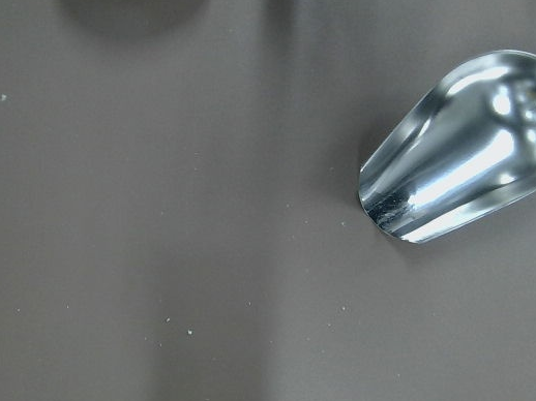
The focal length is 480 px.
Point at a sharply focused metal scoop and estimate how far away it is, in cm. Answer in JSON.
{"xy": [488, 136], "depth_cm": 32.7}
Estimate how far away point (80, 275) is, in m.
0.385
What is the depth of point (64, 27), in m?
0.396
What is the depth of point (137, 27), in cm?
38.8
